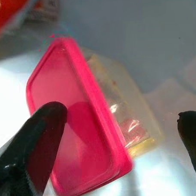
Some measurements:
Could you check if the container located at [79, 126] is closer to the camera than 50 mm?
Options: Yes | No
No
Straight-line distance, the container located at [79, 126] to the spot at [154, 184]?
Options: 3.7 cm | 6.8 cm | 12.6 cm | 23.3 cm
12.6 cm
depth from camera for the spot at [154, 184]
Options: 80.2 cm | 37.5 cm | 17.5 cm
17.5 cm
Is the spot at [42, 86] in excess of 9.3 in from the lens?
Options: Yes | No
No
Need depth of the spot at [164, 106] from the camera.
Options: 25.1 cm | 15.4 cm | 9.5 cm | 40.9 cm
25.1 cm
